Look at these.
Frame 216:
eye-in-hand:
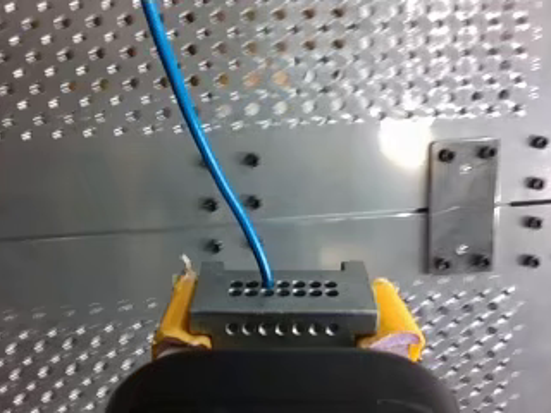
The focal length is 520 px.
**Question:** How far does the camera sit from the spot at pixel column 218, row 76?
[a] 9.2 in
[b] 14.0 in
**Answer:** b

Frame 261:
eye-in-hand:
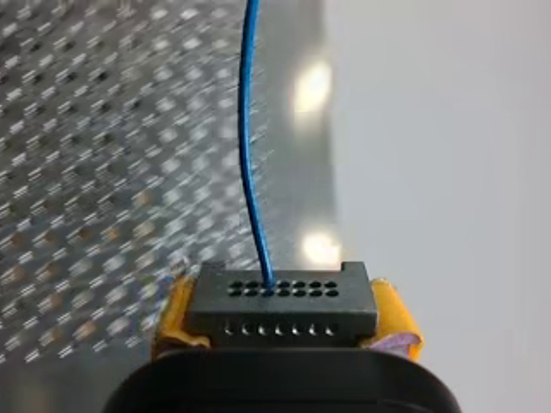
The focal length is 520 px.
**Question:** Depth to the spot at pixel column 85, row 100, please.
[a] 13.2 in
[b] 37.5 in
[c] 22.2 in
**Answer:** a

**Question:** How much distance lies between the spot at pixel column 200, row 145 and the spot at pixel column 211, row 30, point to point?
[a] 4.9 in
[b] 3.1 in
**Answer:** b

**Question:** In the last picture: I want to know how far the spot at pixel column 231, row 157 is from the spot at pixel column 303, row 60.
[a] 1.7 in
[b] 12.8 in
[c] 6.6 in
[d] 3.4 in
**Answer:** d

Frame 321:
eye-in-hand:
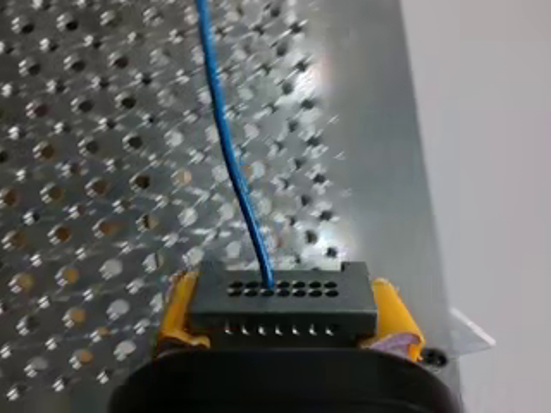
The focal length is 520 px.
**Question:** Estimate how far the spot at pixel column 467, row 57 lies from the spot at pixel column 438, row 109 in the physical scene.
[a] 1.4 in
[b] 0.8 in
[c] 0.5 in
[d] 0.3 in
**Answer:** a

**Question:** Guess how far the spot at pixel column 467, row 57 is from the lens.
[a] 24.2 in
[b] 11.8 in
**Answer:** b

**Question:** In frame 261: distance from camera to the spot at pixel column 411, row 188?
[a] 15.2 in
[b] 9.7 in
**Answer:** a

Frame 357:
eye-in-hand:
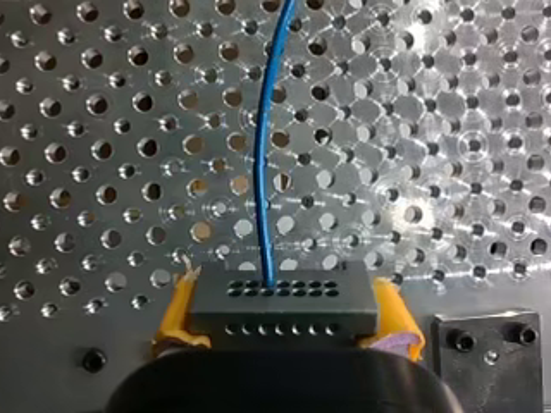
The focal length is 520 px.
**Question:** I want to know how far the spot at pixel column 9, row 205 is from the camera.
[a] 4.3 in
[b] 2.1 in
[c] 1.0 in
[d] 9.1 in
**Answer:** d

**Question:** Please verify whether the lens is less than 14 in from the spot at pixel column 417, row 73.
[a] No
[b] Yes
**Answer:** b

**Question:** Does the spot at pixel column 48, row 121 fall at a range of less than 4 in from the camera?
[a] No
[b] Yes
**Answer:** a

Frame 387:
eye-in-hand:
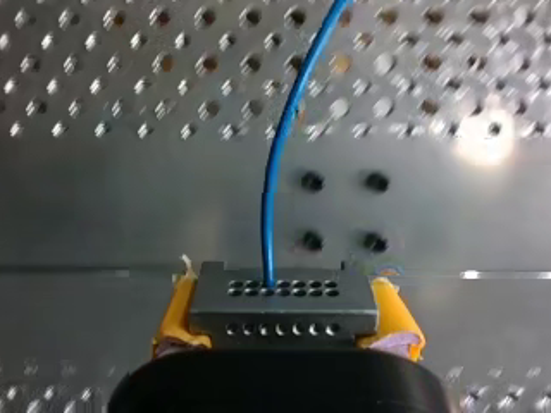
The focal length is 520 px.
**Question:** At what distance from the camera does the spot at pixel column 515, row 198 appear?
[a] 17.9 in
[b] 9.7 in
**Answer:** b

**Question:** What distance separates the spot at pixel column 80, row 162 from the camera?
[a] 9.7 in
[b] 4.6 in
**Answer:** a

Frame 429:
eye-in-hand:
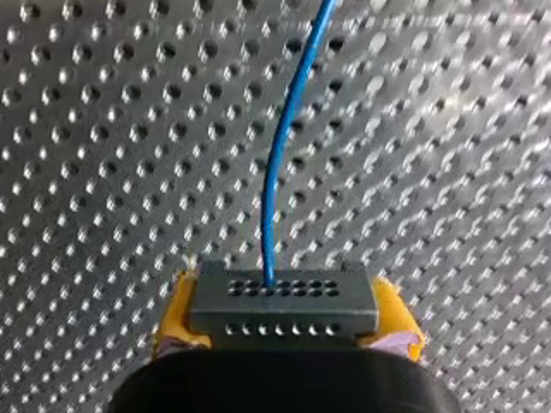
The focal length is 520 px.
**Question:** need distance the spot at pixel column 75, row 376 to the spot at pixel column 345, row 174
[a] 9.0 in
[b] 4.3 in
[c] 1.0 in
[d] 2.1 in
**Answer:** a

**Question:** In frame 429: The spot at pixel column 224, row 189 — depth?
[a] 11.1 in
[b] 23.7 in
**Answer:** a

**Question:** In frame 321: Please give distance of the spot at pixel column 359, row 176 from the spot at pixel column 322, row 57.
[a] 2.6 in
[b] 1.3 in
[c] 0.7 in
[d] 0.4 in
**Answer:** a

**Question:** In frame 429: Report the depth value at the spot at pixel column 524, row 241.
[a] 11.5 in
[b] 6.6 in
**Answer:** a

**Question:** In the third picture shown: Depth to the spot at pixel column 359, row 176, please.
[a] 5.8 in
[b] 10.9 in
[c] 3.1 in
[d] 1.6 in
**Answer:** b

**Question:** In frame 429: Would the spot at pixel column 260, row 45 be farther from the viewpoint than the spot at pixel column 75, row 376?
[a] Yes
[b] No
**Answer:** b

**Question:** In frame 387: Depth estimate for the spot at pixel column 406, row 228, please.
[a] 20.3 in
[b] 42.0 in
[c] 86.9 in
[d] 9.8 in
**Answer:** d

